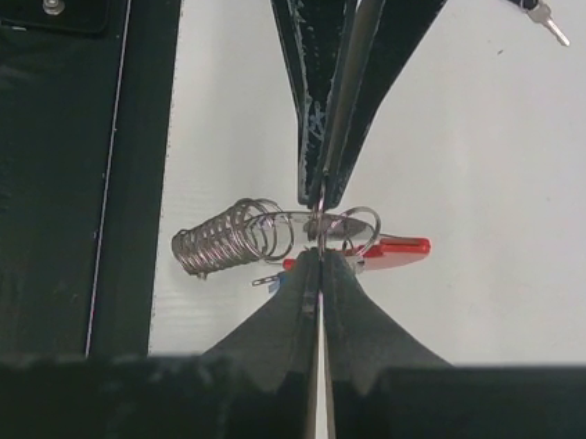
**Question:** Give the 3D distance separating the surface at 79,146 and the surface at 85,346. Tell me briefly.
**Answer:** About 12.9cm apart.

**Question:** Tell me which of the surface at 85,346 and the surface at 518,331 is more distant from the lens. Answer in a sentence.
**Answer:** That would be the surface at 518,331.

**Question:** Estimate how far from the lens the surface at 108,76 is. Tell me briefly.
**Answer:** Estimated at 37.6cm.

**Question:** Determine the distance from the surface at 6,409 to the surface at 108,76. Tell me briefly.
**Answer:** About 37.6cm apart.

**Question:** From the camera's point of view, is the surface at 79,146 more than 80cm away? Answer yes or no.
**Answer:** No

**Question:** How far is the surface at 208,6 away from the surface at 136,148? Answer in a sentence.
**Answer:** The distance is about 12.6cm.

